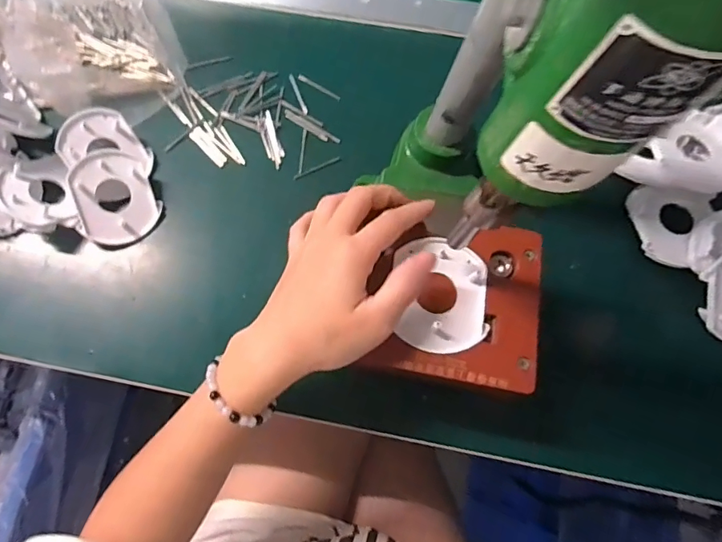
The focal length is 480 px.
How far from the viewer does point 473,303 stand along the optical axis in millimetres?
304

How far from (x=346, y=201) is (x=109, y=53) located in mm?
282

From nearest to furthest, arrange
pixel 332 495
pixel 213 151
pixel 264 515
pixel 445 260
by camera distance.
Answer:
pixel 445 260, pixel 213 151, pixel 264 515, pixel 332 495

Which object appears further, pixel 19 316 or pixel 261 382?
pixel 19 316

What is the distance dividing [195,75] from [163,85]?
0.03 meters

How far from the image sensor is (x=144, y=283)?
347 mm

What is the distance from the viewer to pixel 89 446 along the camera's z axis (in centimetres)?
52.2

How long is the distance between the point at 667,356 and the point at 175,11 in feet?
1.59

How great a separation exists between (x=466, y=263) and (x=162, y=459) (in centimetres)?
22.5

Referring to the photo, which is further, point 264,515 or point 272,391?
point 264,515

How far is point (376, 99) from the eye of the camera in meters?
0.40

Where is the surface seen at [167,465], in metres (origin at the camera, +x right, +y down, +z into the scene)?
(-0.120, 0.119, 0.281)

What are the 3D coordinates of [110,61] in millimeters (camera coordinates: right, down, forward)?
(-223, -186, 390)

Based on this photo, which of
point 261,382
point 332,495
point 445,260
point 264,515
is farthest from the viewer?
point 332,495

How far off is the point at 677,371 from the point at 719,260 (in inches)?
4.01

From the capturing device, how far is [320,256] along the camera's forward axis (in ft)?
0.90

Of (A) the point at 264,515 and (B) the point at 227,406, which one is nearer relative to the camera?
(B) the point at 227,406

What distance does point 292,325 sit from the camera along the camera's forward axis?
0.26m

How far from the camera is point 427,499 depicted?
54.4cm

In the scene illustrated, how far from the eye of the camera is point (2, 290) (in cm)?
32.5

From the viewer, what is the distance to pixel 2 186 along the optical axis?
31.2 cm

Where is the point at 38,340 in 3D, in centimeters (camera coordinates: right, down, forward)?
(-23.9, 5.1, 32.2)

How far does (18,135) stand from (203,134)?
0.14 meters
